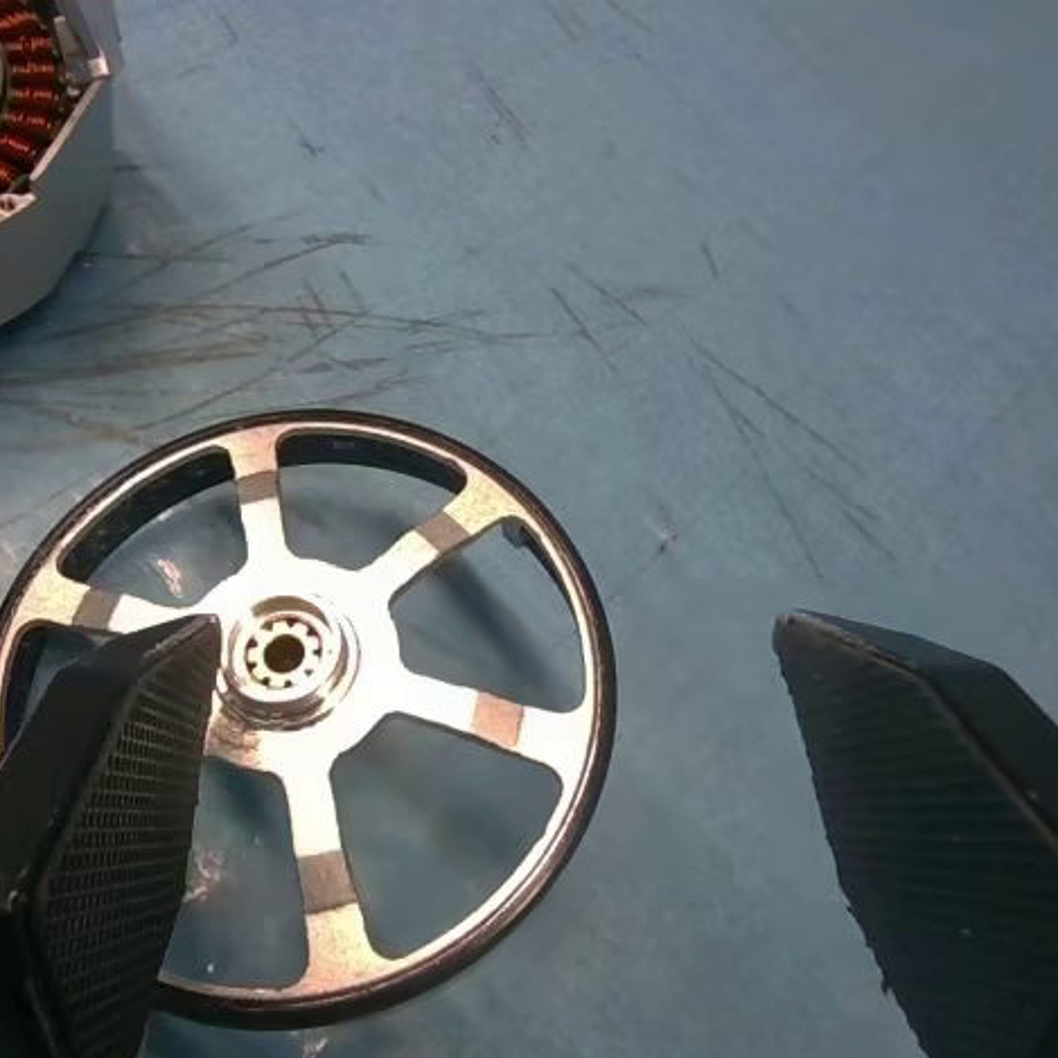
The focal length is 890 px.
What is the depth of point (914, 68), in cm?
27.8
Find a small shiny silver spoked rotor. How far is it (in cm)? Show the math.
Pixel: (314, 671)
Endpoints: (129, 470), (498, 938)
Apparent size = √((498 - 129)² + (938 - 470)²) = 596 px
Actual size ≈ 8.0 cm
Distance from the camera = focal length × actual size / apparent size = 890 × 8.0 / 596 = 11.9 cm
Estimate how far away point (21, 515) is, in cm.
14.3
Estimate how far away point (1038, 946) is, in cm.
6.2
